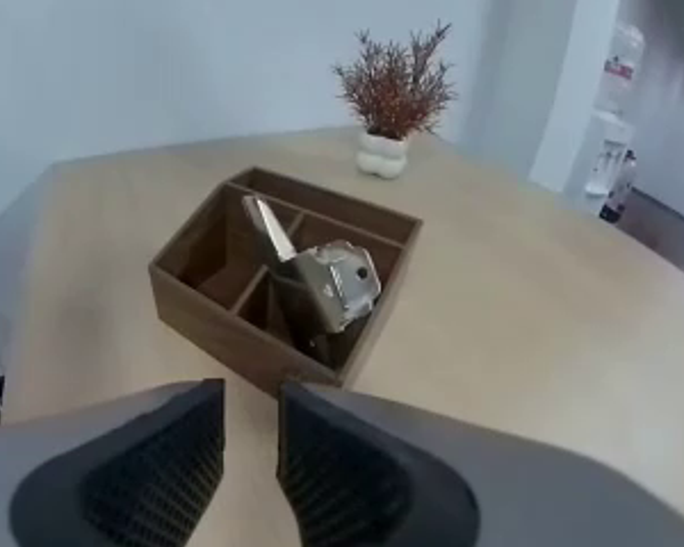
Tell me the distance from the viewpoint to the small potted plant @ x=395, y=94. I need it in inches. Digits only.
20.0
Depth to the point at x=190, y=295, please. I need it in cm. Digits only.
25.3
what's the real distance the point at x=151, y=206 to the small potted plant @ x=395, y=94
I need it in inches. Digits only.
16.7
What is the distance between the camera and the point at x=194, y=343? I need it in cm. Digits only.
29.7
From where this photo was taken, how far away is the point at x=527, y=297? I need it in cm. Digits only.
44.2
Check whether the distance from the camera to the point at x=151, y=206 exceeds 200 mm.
yes
